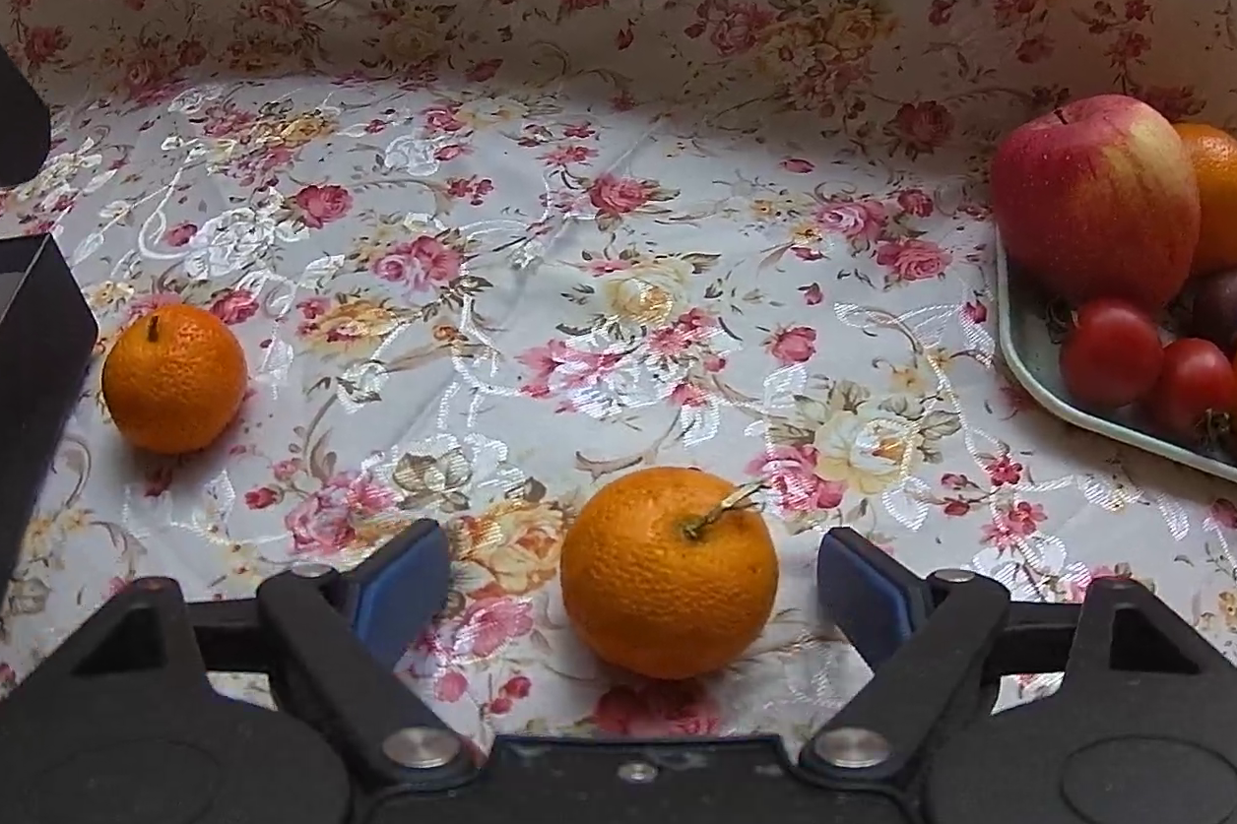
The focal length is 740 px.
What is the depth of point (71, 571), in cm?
13.9
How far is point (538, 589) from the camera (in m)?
0.15
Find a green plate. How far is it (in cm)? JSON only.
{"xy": [1028, 348], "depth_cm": 21.4}
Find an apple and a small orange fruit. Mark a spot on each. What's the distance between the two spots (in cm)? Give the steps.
Apple: pixel (1094, 184), depth ≈ 18.6 cm
Small orange fruit: pixel (668, 598), depth ≈ 12.5 cm
Offset across the image ≈ 16.1 cm
Depth offset = 18.6 - 12.5 = 6.1 cm
Total distance = √(offset across the image² + depth offset²) = √(16.1² + 6.1²) = 17.2 cm
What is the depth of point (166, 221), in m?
0.24
